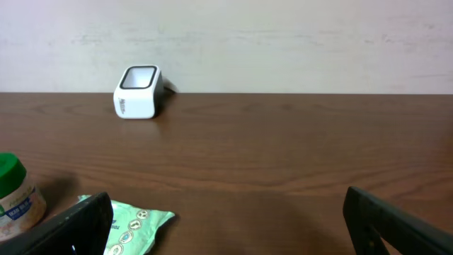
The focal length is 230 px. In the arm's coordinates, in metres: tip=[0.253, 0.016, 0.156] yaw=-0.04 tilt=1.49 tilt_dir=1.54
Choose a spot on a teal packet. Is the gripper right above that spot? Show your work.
Teal packet: at (137, 222)
Spot straight below the gripper: below the picture
Offset right in the picture ≈ -0.103 m
Offset up in the picture ≈ 0.101 m
Picture right, in the arm's axes = (cos(yaw), sin(yaw)) = (cos(-0.04), sin(-0.04)) = (0.999, -0.040)
Picture up, in the arm's axes = (-sin(yaw), cos(yaw)) = (0.040, 0.999)
Move = offset right × picture right + offset up × picture up = -0.103 × (0.999, -0.040) + 0.101 × (0.040, 0.999) = (-0.099, 0.105) m
Target = tip + move = (0.253, 0.016) + (-0.099, 0.105) = (0.154, 0.121) m
Distance to move = √((-0.099)² + 0.105²) = 0.144 m
Lined up (within 0.02 m)? 0.144 ≥ 0.02, so no
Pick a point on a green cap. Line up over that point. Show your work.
Green cap: at (13, 172)
Spot straight below the gripper: below the picture
Offset right in the picture ≈ -0.238 m
Offset up in the picture ≈ 0.125 m
Picture right, in the arm's axes = (cos(yaw), sin(yaw)) = (cos(-0.04), sin(-0.04)) = (0.999, -0.040)
Picture up, in the arm's axes = (-sin(yaw), cos(yaw)) = (0.040, 0.999)
Move = offset right × picture right + offset up × picture up = -0.238 × (0.999, -0.040) + 0.125 × (0.040, 0.999) = (-0.233, 0.134) m
Target = tip + move = (0.253, 0.016) + (-0.233, 0.134) = (0.020, 0.150) m
Distance to move = √((-0.233)² + 0.134²) = 0.269 m
Already lined up (within 0.02 m)? 0.269 ≥ 0.02, so no
